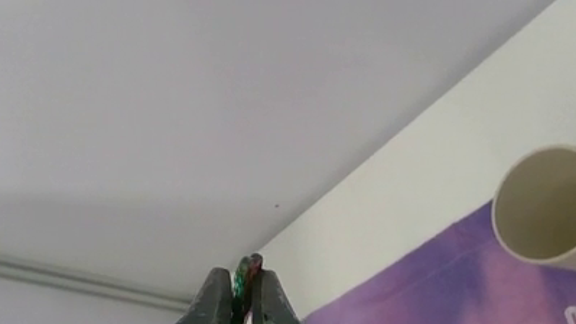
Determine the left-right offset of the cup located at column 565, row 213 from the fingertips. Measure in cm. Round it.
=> 25 centimeters to the right, roughly.
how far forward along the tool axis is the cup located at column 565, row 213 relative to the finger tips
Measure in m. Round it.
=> Roughly 0.21 meters.
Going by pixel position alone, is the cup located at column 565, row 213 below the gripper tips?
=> No.
